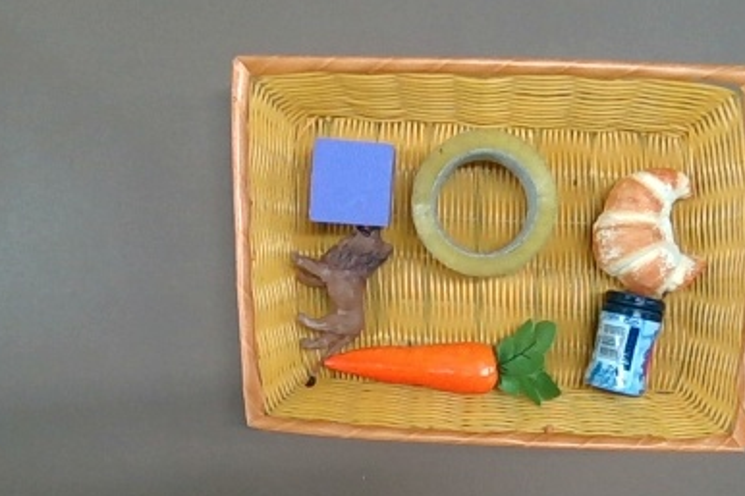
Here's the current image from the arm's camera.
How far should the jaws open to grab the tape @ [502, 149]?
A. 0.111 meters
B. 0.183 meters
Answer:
A
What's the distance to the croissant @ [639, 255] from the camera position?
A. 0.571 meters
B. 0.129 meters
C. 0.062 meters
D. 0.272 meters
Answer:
A
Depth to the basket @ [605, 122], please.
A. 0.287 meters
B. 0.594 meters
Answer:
B
